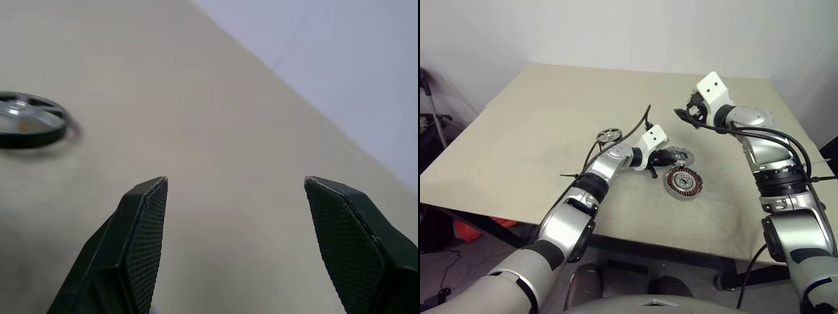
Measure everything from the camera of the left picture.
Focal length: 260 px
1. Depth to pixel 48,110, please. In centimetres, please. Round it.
25 cm
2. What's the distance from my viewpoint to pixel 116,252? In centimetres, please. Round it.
6 cm
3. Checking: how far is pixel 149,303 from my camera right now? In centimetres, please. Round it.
8 cm
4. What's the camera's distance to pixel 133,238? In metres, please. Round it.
0.06 m
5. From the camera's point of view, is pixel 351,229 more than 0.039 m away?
Yes
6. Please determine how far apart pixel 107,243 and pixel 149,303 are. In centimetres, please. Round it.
3 cm
